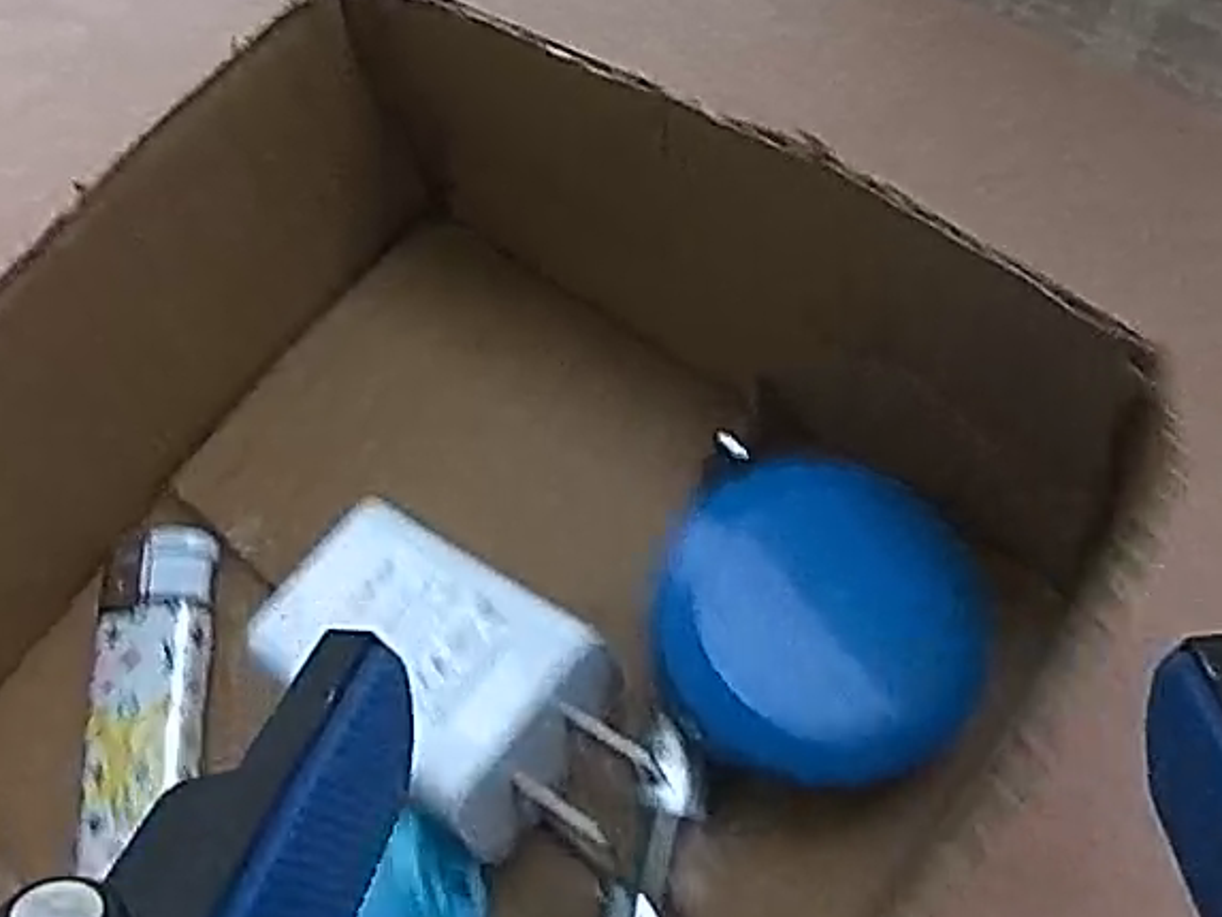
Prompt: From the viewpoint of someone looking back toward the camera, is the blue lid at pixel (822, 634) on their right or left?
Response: left

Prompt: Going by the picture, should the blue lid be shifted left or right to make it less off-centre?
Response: left

